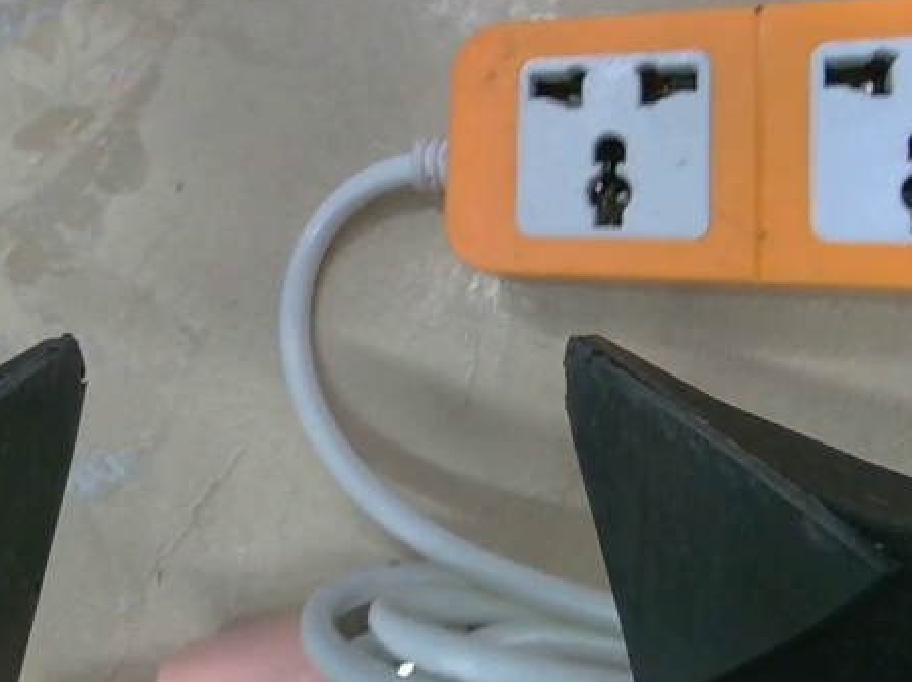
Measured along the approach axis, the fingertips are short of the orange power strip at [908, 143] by 21 mm.
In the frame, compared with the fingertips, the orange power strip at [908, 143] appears higher.
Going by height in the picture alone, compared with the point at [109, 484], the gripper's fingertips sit higher.
